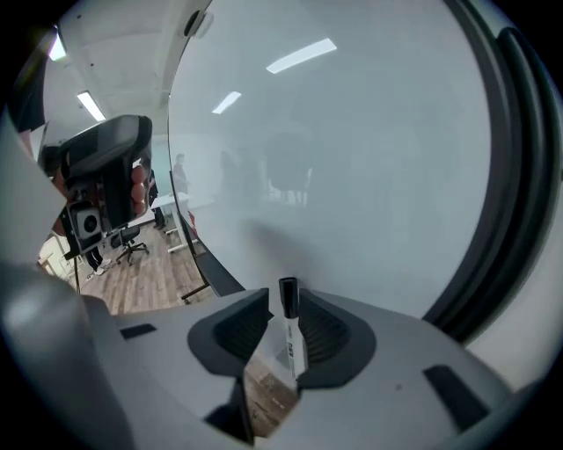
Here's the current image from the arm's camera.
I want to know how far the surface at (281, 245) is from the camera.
5.5 inches
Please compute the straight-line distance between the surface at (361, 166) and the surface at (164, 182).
179.7 inches
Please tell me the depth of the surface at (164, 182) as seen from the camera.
114.3 inches
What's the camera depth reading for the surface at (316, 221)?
4.0 inches
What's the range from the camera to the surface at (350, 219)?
3.2 inches
